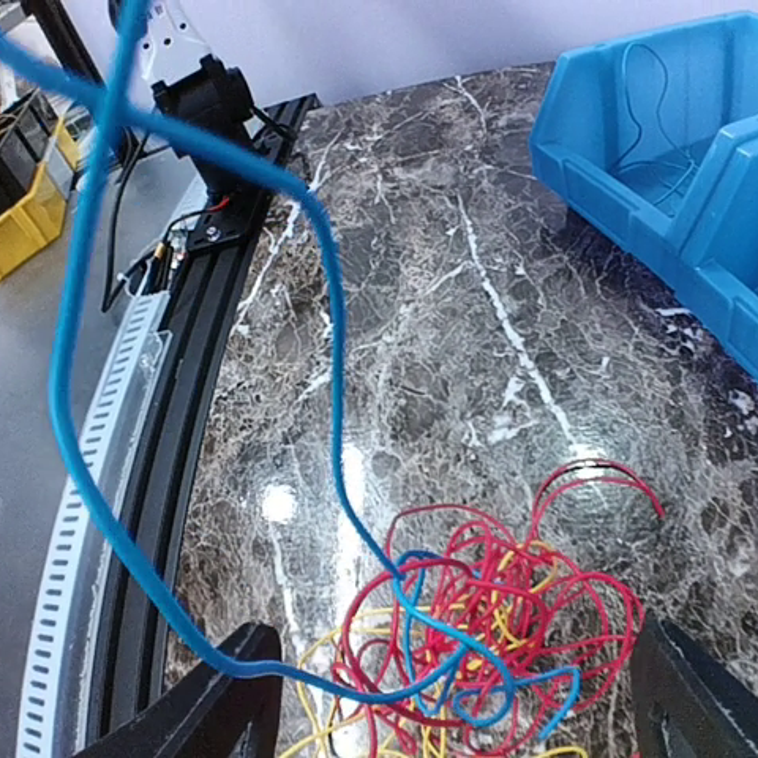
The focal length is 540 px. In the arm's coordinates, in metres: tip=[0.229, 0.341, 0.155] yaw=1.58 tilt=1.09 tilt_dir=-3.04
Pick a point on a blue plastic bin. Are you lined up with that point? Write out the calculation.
Blue plastic bin: pixel (646, 114)
Where the gripper would land if lowered vertically: (514, 695)
Offset right in the image ≈ 0.133 m
Offset up in the image ≈ 0.367 m
Image right, in the arm's axes = (cos(yaw), sin(yaw)) = (cos(1.58), sin(1.58)) = (-0.009, 1.000)
Image up, in the arm's axes = (-sin(yaw), cos(yaw)) = (-1.000, -0.009)
Move = offset right * image right + offset up * image up = 0.133 * (-0.009, 1.000) + 0.367 * (-1.000, -0.009) = (-0.368, 0.130) m
Goal = tip + move = (0.229, 0.341) + (-0.368, 0.130) = (-0.139, 0.471) m
Distance to move = sqrt((-0.368)^2 + 0.130^2) = 0.390 m
Lined up (within 0.02 m)? 0.390 >= 0.02, so no
